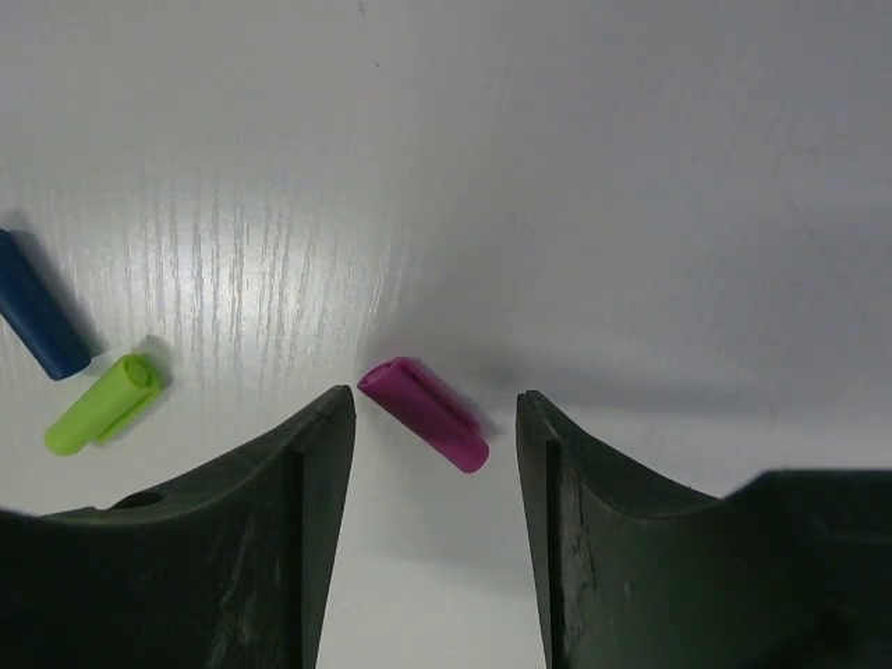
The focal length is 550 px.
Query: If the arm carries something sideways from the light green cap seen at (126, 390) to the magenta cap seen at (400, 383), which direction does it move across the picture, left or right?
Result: right
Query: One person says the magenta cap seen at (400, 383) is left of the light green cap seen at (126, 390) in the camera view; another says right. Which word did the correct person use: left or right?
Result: right
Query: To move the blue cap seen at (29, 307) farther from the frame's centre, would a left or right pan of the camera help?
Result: right
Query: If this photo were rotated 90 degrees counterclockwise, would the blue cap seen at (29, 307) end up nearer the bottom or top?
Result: bottom
